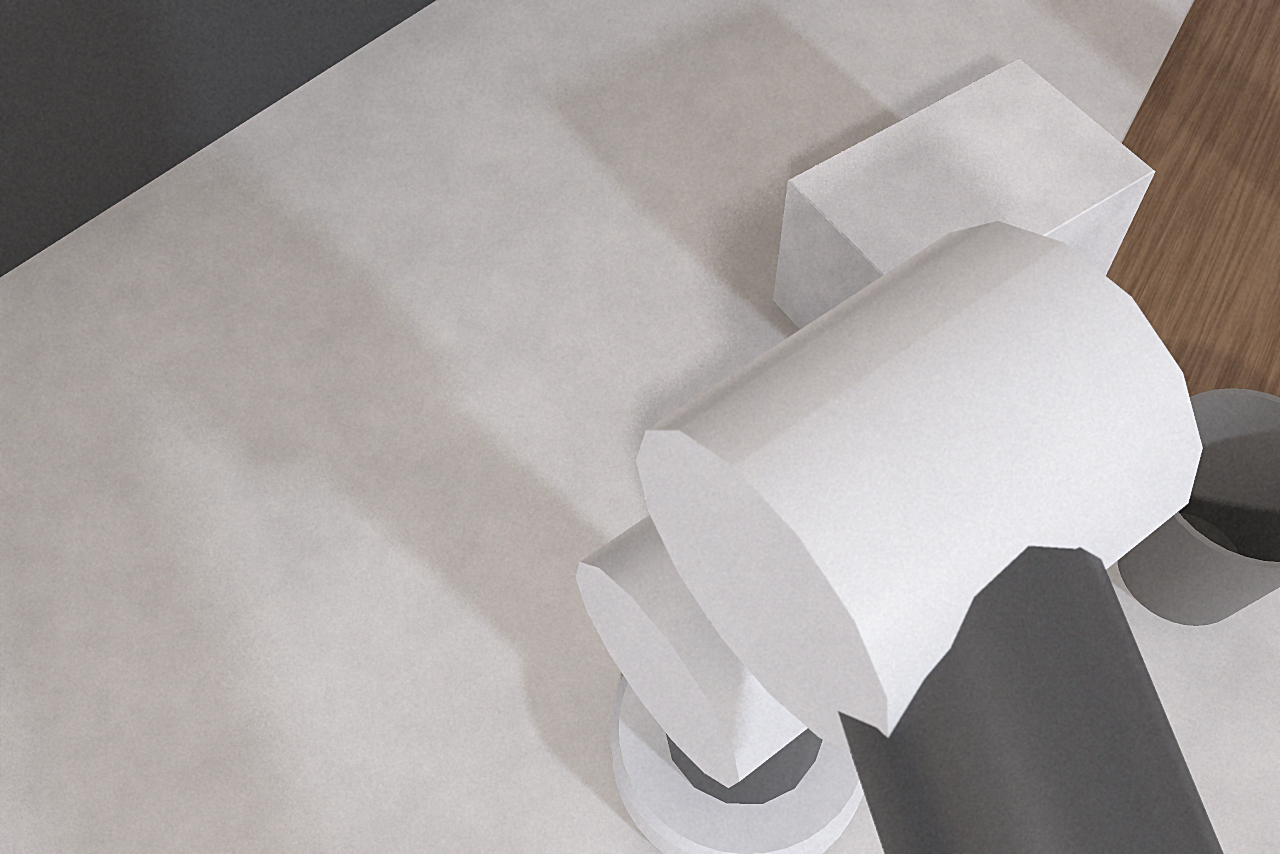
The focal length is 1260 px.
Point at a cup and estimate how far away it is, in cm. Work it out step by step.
Pixel: (1222, 513)
Edge pixels: (1198, 394), (1198, 625)
Span in pixels = 625 - 394 = 231 px
True span ~ 11.2 cm
Distance = focal length * true span / span in pixels = 1260 * 11.2 / 231 = 61.1 cm
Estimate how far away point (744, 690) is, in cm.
37.7
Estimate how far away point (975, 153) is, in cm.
63.4
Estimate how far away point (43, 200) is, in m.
0.718
